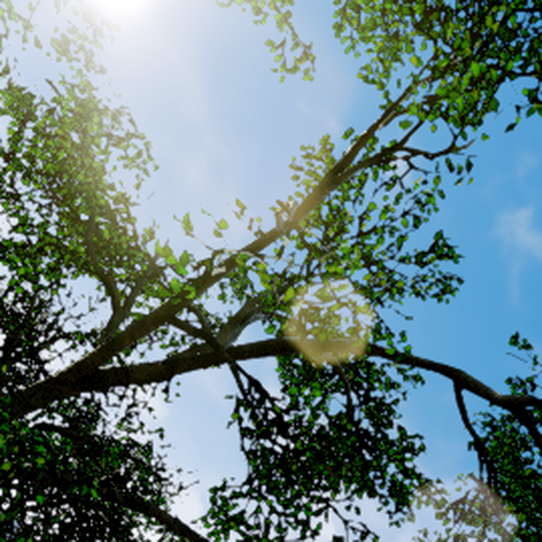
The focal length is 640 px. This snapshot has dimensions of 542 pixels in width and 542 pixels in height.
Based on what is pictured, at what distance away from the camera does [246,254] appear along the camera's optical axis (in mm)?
5564

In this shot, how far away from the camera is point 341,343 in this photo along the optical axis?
8957mm

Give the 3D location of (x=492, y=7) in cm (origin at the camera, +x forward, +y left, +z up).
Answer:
(659, -220, 244)

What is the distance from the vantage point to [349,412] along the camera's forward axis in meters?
10.2

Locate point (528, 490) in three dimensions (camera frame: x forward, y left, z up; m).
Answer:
(19.48, -8.66, -7.32)

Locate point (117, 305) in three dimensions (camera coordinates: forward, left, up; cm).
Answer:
(1059, 223, -67)

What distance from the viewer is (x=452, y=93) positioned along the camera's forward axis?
5.35m

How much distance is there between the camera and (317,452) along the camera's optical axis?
8.45m

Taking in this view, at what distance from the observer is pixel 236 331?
37.0 feet

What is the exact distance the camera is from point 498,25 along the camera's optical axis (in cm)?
663

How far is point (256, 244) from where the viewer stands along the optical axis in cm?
867

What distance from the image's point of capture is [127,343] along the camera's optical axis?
30.6ft
